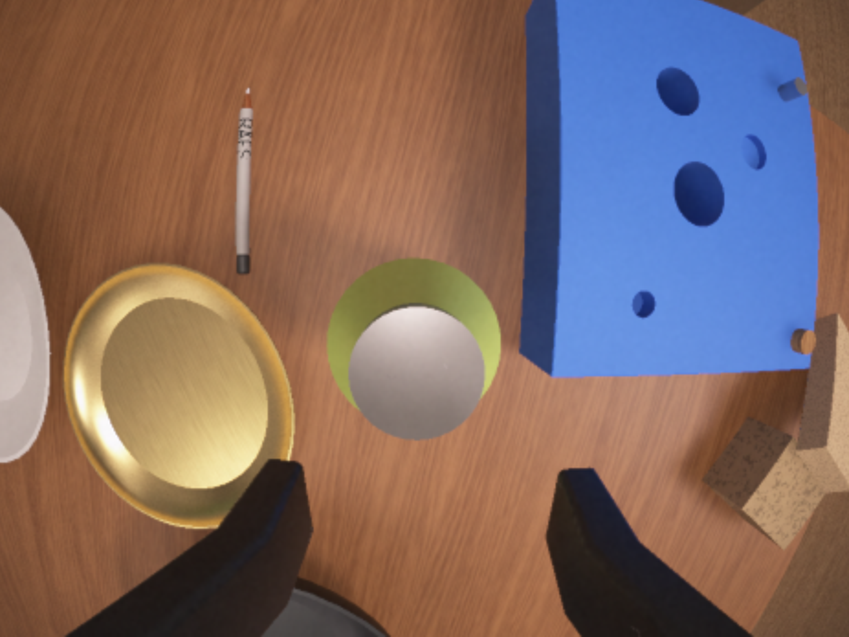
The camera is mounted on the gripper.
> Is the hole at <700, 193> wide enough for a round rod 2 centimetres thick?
yes
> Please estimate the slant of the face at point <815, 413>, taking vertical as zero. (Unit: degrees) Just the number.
0
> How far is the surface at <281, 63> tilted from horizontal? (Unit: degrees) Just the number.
0
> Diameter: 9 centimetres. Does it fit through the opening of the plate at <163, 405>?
yes
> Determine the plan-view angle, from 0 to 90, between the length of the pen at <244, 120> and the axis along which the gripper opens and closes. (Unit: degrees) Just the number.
88
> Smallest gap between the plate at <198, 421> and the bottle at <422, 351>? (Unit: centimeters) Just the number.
4
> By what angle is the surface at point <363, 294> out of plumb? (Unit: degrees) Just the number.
28
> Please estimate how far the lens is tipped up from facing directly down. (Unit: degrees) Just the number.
6
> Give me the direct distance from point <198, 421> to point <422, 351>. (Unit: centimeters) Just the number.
18
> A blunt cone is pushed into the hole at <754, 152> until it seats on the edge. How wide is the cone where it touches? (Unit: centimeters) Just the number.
2
